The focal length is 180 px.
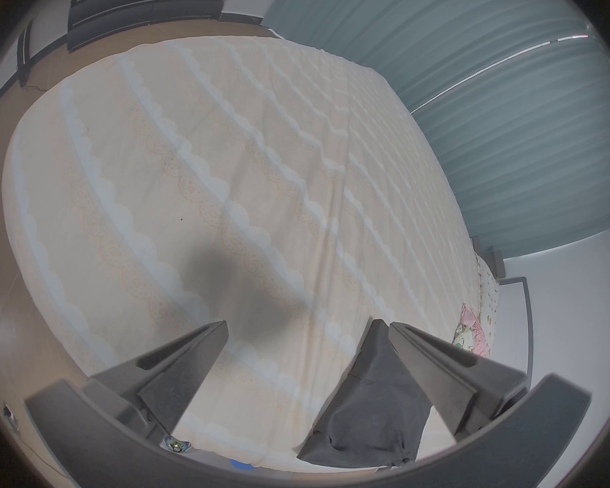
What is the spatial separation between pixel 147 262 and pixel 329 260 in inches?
6.44

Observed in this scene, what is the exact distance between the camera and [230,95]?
6.34 inches

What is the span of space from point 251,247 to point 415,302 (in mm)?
312

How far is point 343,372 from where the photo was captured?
0.555 feet

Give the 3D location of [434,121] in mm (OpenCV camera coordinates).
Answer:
(960, -902, 950)

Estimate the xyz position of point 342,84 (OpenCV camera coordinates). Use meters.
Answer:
(0.092, -0.391, 0.335)

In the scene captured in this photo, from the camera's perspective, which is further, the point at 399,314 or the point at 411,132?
the point at 411,132

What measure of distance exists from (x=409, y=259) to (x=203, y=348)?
34.2 centimetres

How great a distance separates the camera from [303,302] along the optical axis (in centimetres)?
16.0

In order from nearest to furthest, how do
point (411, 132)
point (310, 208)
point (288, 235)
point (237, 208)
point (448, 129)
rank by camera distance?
point (237, 208)
point (288, 235)
point (310, 208)
point (411, 132)
point (448, 129)

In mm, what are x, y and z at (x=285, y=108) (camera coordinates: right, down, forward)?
(-28, -188, 206)

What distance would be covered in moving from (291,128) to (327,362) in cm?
27.7

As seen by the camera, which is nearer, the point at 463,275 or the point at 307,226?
the point at 307,226

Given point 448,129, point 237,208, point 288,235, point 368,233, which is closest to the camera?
point 237,208

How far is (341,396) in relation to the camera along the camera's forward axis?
146 mm

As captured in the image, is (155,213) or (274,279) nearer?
(155,213)

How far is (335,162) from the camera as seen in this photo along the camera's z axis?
0.762ft

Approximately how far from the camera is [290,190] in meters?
0.18

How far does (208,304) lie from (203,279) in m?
0.02

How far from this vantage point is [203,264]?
0.391 ft

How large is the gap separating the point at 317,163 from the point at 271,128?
0.07 metres

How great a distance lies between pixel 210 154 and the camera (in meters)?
0.14

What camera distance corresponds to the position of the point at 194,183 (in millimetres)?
125
